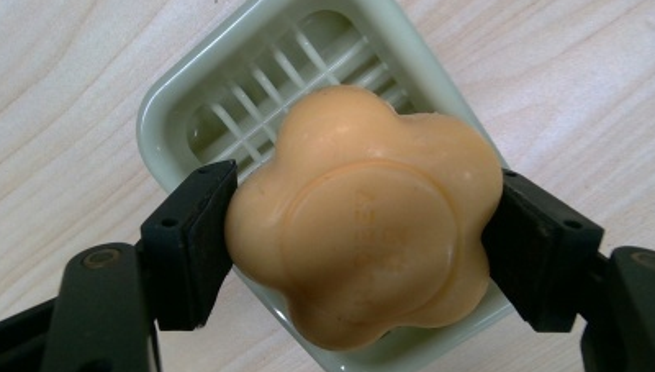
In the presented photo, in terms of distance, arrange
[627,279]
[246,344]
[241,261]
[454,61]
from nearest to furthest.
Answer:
[627,279] < [241,261] < [454,61] < [246,344]

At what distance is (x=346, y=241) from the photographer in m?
0.07

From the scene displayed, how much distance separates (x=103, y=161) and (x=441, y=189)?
0.13 meters

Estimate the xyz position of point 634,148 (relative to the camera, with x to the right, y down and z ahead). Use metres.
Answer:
(0.114, -0.014, 0.130)

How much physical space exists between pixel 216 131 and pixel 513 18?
0.11 metres

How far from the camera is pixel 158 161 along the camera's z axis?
10.4cm

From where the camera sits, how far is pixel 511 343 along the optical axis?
150 mm

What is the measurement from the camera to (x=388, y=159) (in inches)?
2.85

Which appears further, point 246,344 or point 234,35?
point 246,344

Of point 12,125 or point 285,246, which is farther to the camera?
point 12,125

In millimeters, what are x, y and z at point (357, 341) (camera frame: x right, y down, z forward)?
(7, 36, 83)

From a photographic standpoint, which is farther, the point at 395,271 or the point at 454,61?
the point at 454,61

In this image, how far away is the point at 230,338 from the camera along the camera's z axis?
0.505 feet

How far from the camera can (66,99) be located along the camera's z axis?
0.440ft

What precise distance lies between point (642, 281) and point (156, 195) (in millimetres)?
147

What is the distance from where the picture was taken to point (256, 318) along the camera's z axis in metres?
0.15

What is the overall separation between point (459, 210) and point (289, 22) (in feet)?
0.24

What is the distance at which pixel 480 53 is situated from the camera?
0.410ft

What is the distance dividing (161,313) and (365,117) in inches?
2.32

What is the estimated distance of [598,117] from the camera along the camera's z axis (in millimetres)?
128

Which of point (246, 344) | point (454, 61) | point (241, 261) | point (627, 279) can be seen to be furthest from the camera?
point (246, 344)

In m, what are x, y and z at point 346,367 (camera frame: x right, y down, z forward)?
(0.006, 0.060, 0.117)

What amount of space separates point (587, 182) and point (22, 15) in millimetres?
217
